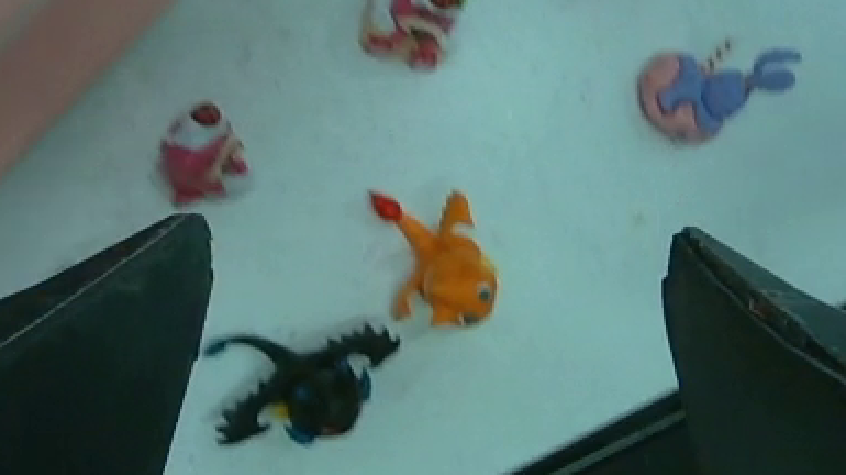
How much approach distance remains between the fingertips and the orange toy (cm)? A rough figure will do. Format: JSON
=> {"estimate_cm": 14}
